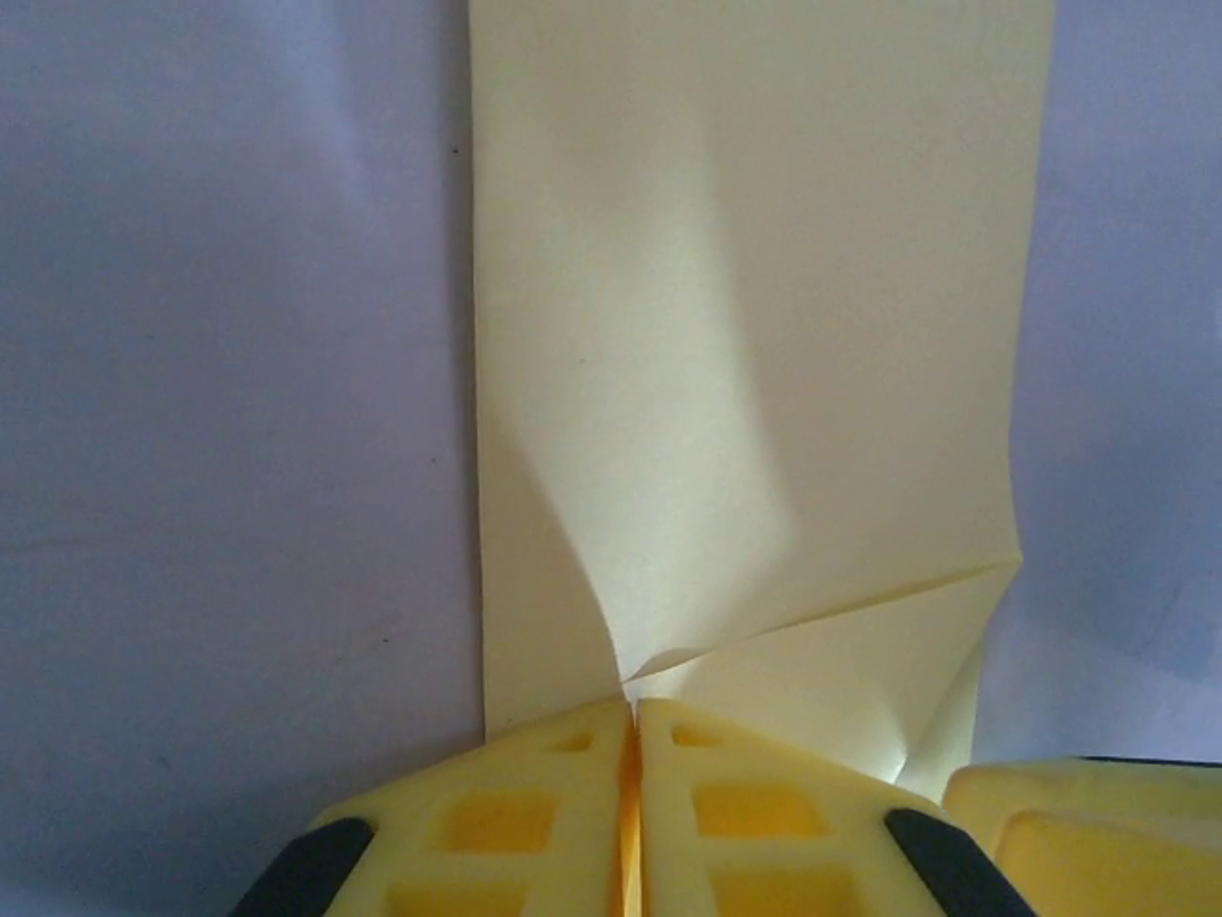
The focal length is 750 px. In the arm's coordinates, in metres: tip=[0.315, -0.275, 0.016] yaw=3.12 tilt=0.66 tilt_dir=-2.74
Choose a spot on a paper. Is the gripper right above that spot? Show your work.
Paper: at (753, 211)
Where the gripper would land: (624, 736)
Offset right in the picture ≈ 0.019 m
Offset up in the picture ≈ 0.063 m
Picture right, in the arm's axes = (cos(yaw), sin(yaw)) = (cos(3.12), sin(3.12)) = (-1.000, 0.022)
Picture up, in the arm's axes = (-sin(yaw), cos(yaw)) = (-0.022, -1.000)
Move = offset right * picture right + offset up * picture up = 0.019 * (-1.000, 0.022) + 0.063 * (-0.022, -1.000) = (-0.020, -0.063) m
Goal = tip + move = (0.315, -0.275) + (-0.020, -0.063) = (0.295, -0.338) m
Length of the move = sqrt((-0.020)^2 + (-0.063)^2) = 0.066 m
Lined up (within 0.02 m)? 0.066 >= 0.02, so no
